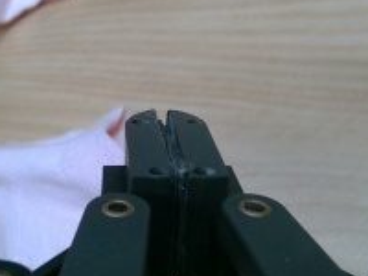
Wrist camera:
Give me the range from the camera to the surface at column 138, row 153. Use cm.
9
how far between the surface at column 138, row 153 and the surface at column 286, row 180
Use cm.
6
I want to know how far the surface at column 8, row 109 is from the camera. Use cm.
21
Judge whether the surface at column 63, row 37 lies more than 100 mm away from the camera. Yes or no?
yes
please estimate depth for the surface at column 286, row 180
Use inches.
5
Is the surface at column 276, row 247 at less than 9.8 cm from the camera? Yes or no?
yes
